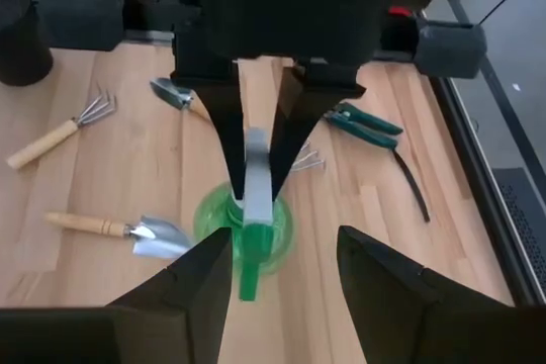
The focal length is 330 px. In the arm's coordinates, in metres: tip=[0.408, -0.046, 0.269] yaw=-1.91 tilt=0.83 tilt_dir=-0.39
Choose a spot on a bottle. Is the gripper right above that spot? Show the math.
Bottle: pixel (246, 228)
Spot straight below the gripper: (252, 317)
Error right in the image ≈ -0.013 m
Error up in the image ≈ 0.018 m
Image right, in the arm's axes = (cos(yaw), sin(yaw)) = (cos(-1.91), sin(-1.91)) = (-0.333, -0.943)
Image up, in the arm's axes = (-sin(yaw), cos(yaw)) = (0.943, -0.333)
Move = error right × image right + error up × image up = -0.013 × (-0.333, -0.943) + 0.018 × (0.943, -0.333) = (0.021, 0.006) m
New position = tip + move = (0.408, -0.046) + (0.021, 0.006) = (0.429, -0.040) m
Distance to move = √(0.021² + 0.006²) = 0.022 m
Lined up (within 0.02 m)? 0.022 ≥ 0.02, so no
